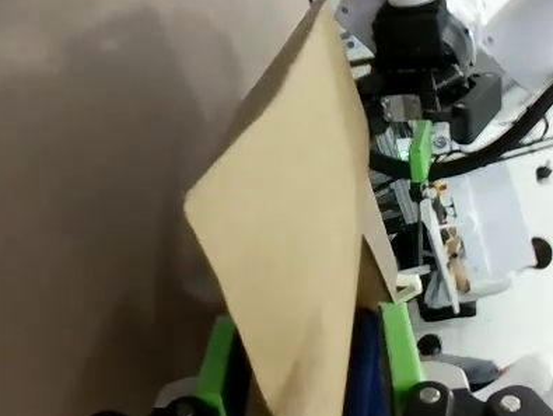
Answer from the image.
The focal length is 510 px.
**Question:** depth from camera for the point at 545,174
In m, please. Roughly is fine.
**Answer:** ~2.59 metres

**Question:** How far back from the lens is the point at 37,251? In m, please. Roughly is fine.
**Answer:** ~0.20 metres

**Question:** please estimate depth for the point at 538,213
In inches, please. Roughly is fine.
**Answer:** ~117 inches

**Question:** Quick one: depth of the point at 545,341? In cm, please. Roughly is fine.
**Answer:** ~300 centimetres

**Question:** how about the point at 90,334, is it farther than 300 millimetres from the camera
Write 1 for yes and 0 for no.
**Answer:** 0

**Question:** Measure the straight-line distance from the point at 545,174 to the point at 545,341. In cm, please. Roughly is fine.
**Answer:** ~120 centimetres

